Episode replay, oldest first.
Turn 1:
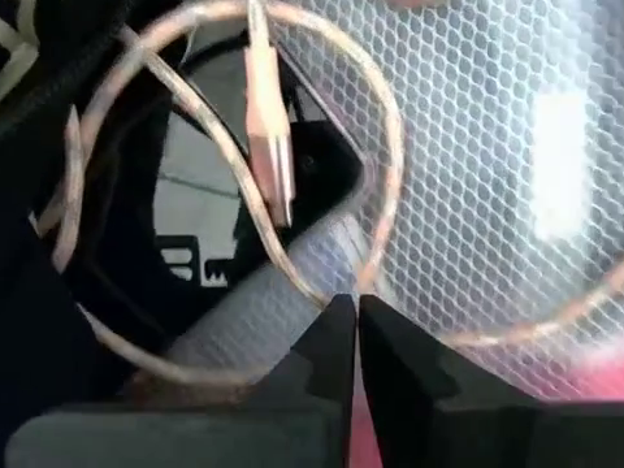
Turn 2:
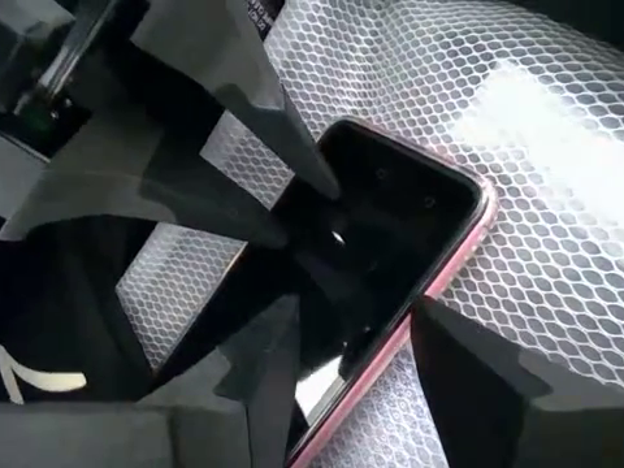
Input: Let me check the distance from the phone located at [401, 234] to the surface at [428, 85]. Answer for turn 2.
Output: 48 millimetres
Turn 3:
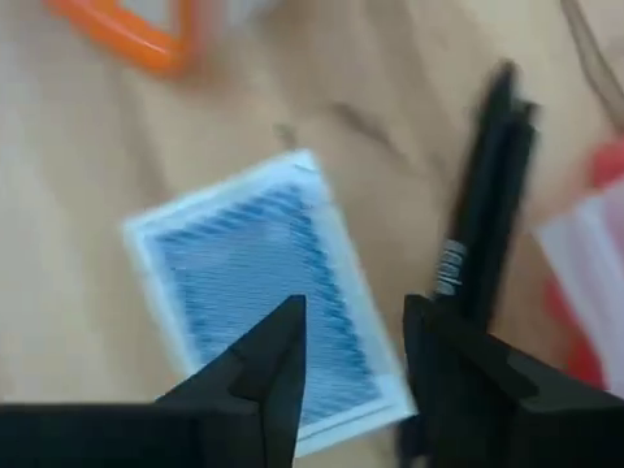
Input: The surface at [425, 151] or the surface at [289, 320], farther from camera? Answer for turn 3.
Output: the surface at [425, 151]
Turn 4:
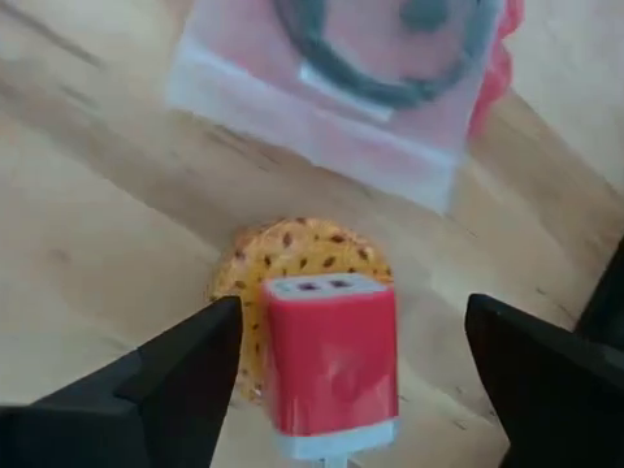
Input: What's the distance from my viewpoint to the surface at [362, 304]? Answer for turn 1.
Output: 97 millimetres
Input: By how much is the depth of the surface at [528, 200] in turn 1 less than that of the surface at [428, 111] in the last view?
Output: 24 millimetres
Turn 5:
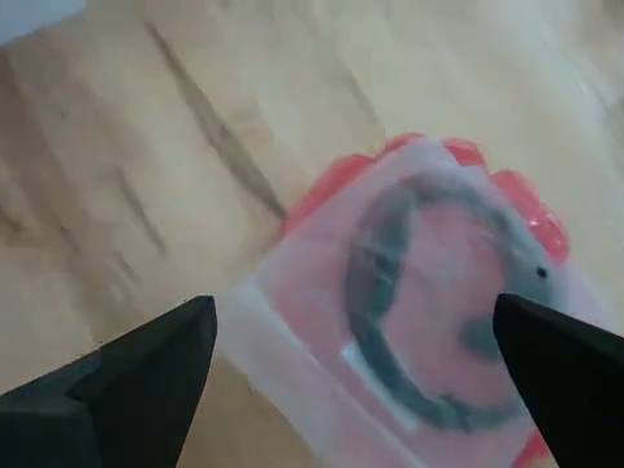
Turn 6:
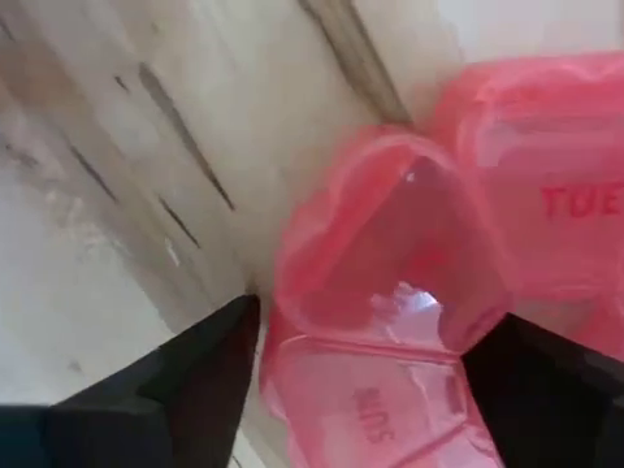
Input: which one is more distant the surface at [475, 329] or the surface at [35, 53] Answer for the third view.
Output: the surface at [35, 53]
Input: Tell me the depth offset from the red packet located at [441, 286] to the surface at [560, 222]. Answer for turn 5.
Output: 59 millimetres
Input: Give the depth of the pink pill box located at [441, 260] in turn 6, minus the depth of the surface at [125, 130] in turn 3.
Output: -73 millimetres
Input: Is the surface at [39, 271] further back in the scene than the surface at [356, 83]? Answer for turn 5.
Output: no
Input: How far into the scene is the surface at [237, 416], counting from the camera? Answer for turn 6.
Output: 87 millimetres
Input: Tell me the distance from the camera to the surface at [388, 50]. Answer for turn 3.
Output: 150 millimetres
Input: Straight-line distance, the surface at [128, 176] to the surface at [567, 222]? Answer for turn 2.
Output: 110 millimetres
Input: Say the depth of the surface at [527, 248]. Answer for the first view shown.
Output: 128 millimetres
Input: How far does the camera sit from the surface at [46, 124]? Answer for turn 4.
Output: 140 millimetres
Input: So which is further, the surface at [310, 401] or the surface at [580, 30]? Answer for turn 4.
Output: the surface at [580, 30]
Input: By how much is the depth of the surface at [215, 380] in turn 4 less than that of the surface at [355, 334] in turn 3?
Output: 48 millimetres
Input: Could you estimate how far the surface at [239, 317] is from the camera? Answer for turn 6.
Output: 89 millimetres
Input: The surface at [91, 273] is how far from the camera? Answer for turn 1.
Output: 124 millimetres
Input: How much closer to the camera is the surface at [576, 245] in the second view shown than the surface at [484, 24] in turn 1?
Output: 20 millimetres
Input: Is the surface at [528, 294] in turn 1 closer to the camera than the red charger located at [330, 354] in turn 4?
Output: no
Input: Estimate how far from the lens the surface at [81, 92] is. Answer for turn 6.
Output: 90 millimetres
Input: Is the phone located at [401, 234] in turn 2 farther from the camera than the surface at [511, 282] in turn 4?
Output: no
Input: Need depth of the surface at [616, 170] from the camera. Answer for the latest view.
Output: 83 millimetres
